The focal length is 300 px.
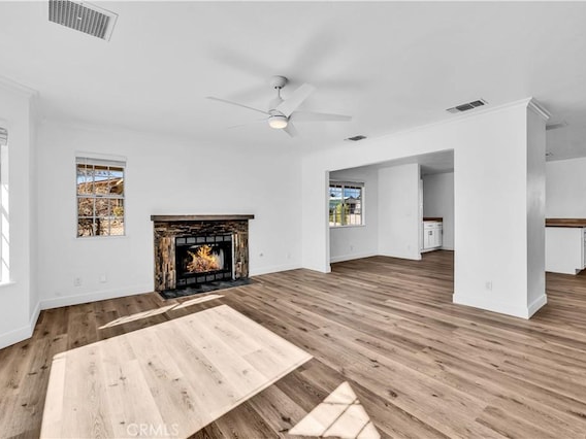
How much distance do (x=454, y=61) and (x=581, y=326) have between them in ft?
10.6

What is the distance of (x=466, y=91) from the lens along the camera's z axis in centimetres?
321

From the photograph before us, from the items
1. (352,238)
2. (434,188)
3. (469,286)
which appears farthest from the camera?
(434,188)

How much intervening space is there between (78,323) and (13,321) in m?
0.64

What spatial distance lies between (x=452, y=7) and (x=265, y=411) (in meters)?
2.90

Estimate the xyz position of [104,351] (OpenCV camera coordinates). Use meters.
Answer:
(-1.77, 1.25, 2.80)

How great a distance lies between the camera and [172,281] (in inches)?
200

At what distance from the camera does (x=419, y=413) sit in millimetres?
1904

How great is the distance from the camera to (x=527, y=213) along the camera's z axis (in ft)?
11.7

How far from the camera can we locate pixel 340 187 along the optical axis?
7.80 m

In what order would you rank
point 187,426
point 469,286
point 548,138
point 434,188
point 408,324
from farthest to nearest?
point 434,188, point 548,138, point 469,286, point 408,324, point 187,426

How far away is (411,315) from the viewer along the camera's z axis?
368 cm

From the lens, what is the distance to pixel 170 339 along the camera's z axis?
306 centimetres

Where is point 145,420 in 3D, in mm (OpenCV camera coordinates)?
(-918, 1258, 1855)

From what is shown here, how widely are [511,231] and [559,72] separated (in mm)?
1764

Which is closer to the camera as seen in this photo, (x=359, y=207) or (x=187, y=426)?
(x=187, y=426)

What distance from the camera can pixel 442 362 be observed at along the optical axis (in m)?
2.55

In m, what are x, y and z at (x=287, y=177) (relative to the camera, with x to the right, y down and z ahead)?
(-0.13, -0.95, 6.74)

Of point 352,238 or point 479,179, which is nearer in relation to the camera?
point 479,179

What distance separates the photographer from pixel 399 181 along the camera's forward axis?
8092mm

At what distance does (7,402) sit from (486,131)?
5.38 metres

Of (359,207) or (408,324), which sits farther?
(359,207)

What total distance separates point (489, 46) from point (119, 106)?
3.89 m
